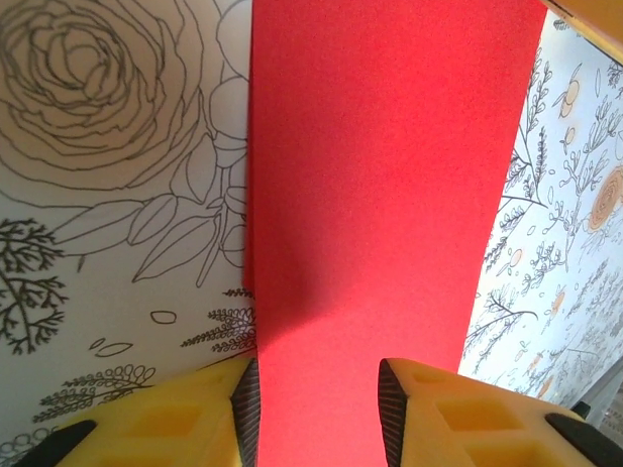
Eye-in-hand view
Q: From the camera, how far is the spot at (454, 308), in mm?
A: 151 mm
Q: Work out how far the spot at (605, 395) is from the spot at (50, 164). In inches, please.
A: 27.4 in
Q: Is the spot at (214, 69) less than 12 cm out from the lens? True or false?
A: True
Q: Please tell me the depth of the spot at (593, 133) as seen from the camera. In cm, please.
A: 17.4 cm
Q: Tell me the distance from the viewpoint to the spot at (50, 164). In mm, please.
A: 56 mm
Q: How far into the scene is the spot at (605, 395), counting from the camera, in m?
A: 0.539 m
